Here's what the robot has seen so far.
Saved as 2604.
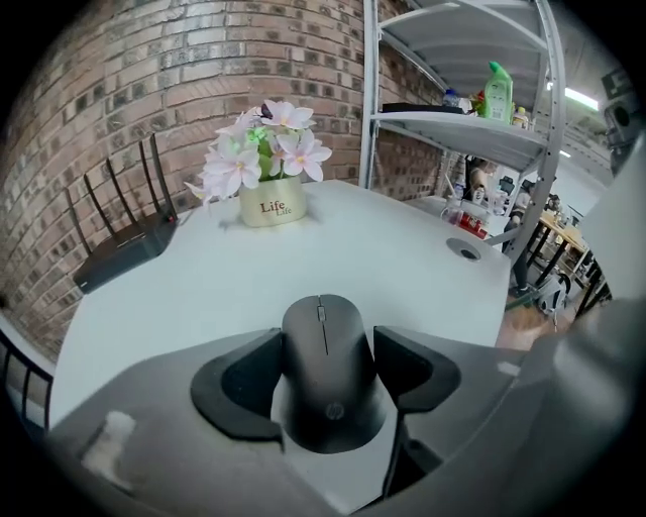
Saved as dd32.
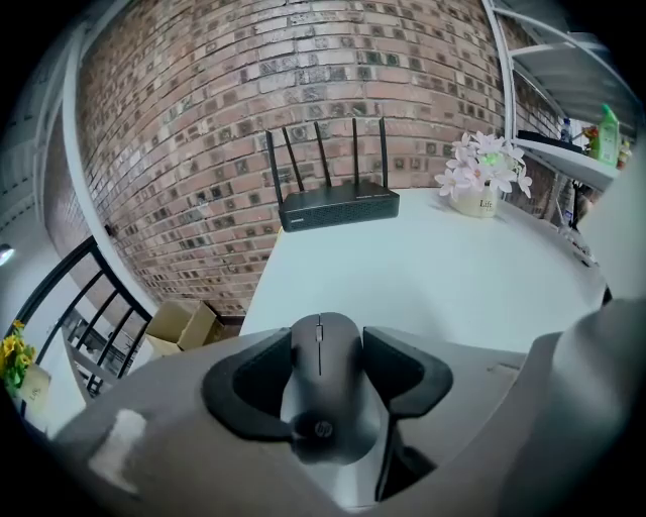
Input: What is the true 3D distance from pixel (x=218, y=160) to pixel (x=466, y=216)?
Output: approx. 74.8cm
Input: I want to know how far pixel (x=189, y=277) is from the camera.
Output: approx. 70.4cm
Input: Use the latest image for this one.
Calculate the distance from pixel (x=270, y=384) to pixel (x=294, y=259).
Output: approx. 17.4cm
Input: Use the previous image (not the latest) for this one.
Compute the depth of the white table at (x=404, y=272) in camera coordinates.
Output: approx. 17.0cm
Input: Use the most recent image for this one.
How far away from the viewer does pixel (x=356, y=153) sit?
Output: approx. 37.8cm
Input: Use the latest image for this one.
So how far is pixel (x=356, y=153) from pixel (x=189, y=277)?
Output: approx. 102.6cm
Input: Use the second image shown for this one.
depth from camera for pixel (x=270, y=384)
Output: approx. 6.2cm
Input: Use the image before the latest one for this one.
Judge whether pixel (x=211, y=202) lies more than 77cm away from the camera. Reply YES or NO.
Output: NO
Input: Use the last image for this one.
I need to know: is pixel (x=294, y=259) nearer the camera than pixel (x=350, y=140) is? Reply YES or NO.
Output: YES
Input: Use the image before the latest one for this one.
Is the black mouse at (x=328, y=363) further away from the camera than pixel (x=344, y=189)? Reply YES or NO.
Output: NO
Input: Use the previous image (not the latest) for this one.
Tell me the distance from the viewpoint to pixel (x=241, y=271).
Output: approx. 17.1cm
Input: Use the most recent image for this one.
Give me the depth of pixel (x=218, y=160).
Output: approx. 41.1cm
